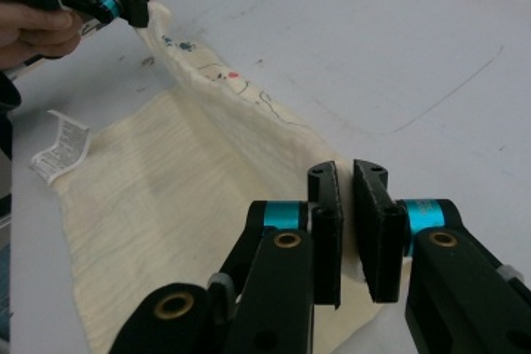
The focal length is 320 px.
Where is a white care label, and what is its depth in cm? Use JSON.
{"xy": [53, 161], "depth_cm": 29.7}
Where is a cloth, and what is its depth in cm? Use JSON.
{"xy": [214, 151], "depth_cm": 25.5}
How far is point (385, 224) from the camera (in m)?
0.076
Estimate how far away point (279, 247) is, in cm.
6.7
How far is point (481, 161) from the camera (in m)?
0.192
